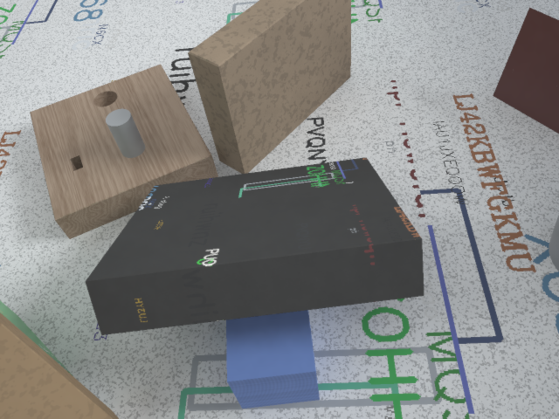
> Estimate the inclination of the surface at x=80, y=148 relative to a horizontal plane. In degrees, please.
0
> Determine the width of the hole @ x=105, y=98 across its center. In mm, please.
19
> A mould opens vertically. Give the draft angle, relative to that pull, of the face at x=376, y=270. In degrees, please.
31
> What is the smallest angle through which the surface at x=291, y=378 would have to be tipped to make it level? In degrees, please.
89
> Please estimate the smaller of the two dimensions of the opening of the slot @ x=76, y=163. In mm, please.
7
